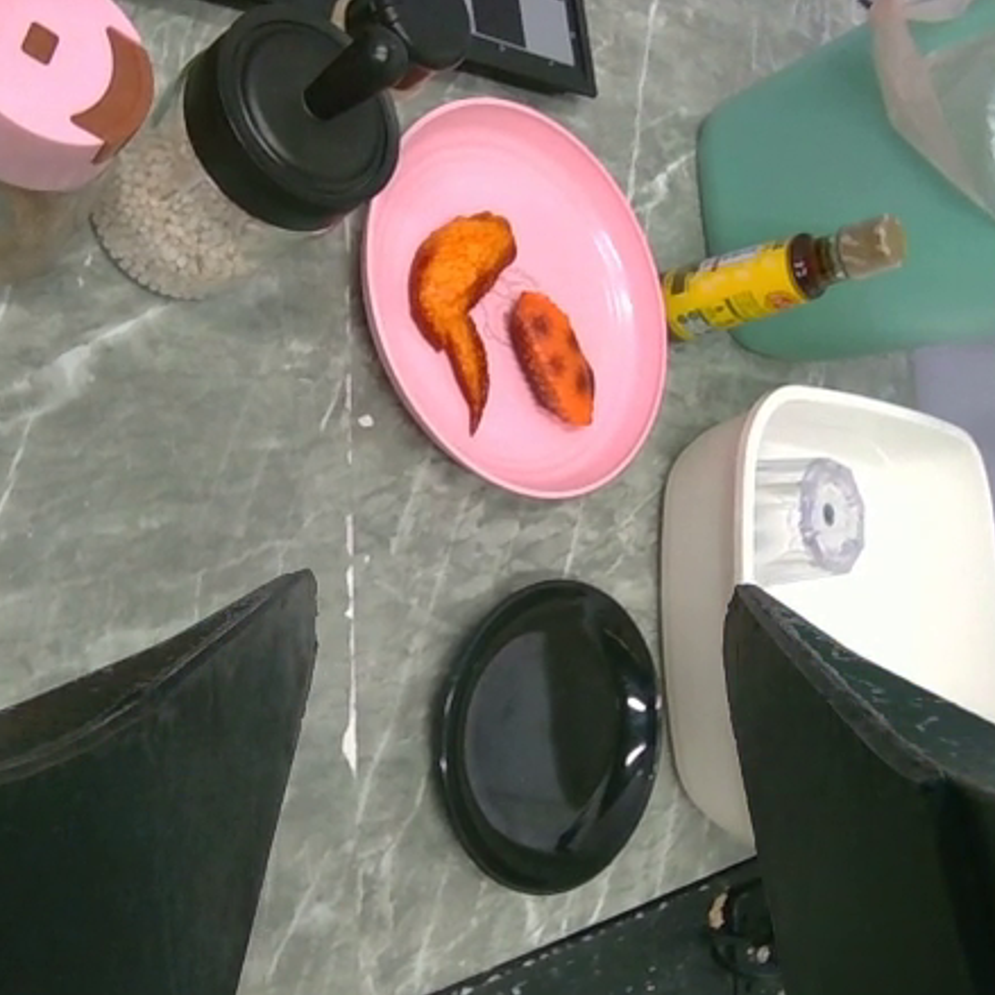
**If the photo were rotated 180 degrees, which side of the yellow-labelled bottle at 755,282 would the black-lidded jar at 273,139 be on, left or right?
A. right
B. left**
A

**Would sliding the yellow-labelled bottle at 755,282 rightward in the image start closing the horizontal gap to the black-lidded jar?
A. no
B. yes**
A

